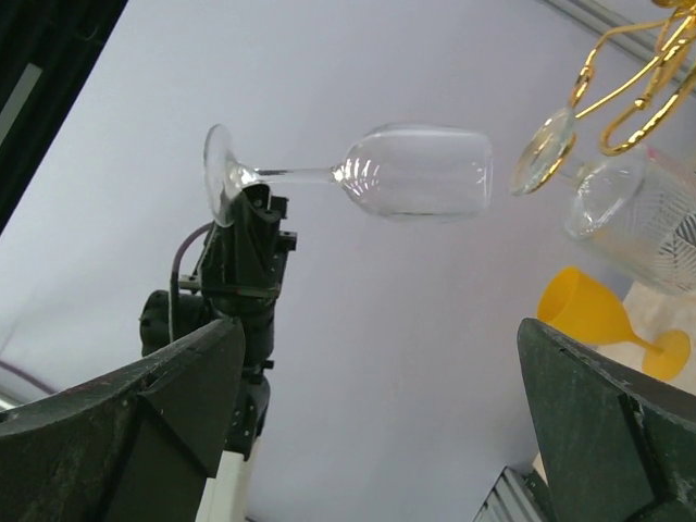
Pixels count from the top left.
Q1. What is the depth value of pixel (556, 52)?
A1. 0.751 m

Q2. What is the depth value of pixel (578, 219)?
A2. 0.259 m

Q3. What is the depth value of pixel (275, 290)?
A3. 0.394 m

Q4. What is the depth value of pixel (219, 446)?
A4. 0.132 m

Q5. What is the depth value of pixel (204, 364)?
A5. 0.120 m

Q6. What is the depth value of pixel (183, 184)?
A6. 0.799 m

